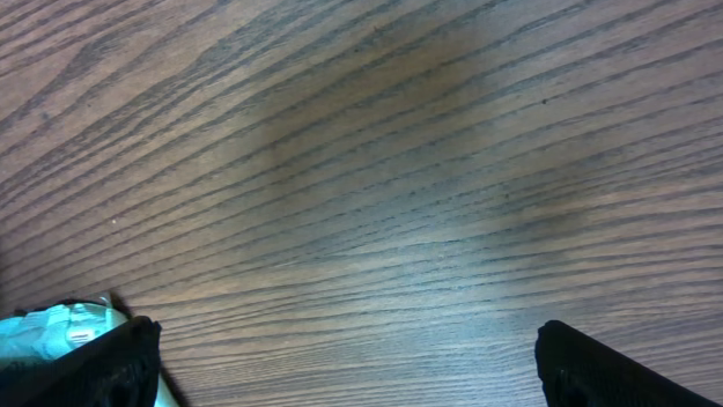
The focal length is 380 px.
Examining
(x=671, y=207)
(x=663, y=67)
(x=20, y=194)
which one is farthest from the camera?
(x=20, y=194)

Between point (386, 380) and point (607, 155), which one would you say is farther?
point (386, 380)

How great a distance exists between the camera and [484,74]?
13.8 cm

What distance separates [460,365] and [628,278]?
0.299 ft

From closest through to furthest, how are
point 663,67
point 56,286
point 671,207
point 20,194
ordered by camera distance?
point 663,67 → point 671,207 → point 20,194 → point 56,286

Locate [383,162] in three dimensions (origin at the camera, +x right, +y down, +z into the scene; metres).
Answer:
(0.009, -0.017, 0.157)

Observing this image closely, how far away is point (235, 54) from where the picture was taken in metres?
0.145

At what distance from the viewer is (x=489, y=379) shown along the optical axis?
0.202 meters

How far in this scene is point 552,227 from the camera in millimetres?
161

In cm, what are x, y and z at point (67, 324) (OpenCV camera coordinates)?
(-16.1, 6.6, 20.2)

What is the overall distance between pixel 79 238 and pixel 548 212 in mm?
229

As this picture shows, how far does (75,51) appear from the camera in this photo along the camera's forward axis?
5.95 inches

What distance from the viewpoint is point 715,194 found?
14.7 cm

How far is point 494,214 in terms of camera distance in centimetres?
16.1

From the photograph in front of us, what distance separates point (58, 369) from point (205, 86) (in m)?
0.116

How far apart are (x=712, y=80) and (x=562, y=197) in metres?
0.061

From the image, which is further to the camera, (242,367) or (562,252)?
(242,367)

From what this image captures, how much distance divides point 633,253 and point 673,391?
12.0 centimetres

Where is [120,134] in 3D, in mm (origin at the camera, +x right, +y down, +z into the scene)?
(-107, -31, 165)

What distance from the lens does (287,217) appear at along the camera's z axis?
0.173 metres

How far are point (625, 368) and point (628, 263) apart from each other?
118 millimetres

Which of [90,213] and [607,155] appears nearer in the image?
[607,155]

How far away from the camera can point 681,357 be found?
0.182 meters
